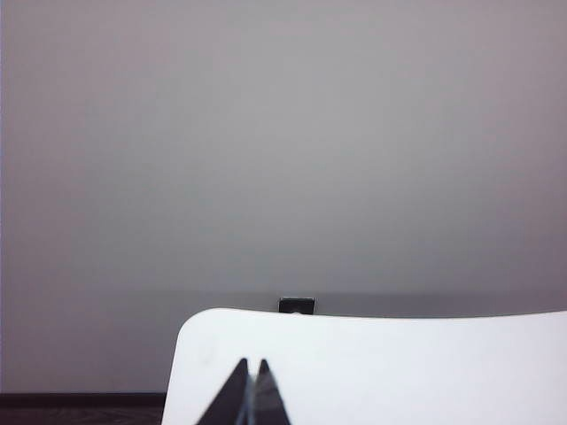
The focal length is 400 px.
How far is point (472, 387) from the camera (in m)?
0.47
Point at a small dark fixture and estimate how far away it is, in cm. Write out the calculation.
Location: (296, 306)
Edges: (278, 306), (314, 306)
Apparent size = 314 - 278 = 36 px
Actual size ~ 8.8 cm
Distance from the camera = focal length * actual size / apparent size = 400 * 8.8 / 36 = 97.8 cm
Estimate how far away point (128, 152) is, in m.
0.77
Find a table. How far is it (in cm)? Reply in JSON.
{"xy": [400, 371], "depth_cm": 47.9}
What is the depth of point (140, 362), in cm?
106.0
